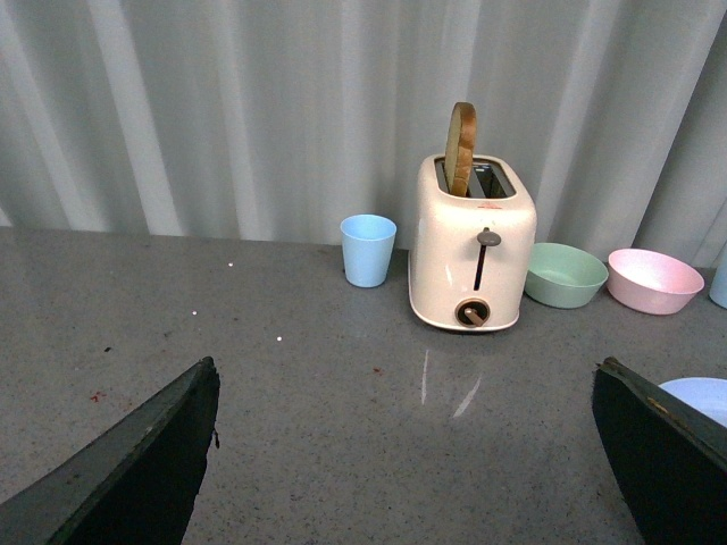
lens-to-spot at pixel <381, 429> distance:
42.9 centimeters
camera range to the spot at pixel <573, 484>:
38.6 centimeters
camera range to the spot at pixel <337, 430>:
42.8 centimeters
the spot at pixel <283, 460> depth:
39.8 centimeters
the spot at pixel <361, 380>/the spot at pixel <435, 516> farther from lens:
the spot at pixel <361, 380>
